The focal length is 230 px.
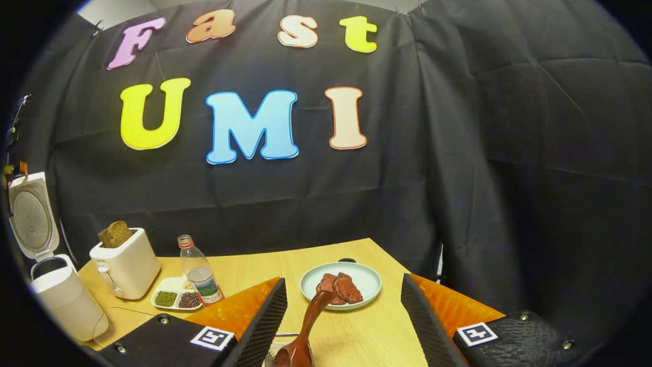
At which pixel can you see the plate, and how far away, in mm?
(311,286), 523 mm

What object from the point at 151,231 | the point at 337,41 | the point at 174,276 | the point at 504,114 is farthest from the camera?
the point at 337,41

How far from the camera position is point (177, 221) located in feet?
2.568

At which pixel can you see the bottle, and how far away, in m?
[200, 278], 0.379 m

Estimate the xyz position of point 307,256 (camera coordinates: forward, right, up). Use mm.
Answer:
(716, -62, -267)

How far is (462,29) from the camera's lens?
721 millimetres

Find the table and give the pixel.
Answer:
[375,358]

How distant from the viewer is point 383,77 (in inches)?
38.38

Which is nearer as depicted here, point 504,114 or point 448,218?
point 504,114

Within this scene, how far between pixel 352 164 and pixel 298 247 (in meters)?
0.458

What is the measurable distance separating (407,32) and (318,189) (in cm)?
115.2

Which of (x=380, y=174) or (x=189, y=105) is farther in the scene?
(x=380, y=174)

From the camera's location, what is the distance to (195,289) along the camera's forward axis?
0.380m

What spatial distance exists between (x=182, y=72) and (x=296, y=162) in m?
0.680

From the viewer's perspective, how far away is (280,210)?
0.903 metres

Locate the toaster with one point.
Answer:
[126,268]

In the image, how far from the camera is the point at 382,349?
296 millimetres

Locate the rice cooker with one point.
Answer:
[62,305]

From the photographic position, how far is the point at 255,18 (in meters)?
0.784

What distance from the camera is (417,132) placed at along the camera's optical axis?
0.998m

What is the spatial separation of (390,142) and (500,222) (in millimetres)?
628

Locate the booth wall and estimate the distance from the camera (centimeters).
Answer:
(525, 136), 56.3 centimeters

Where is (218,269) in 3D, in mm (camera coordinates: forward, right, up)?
(626, -344, -307)
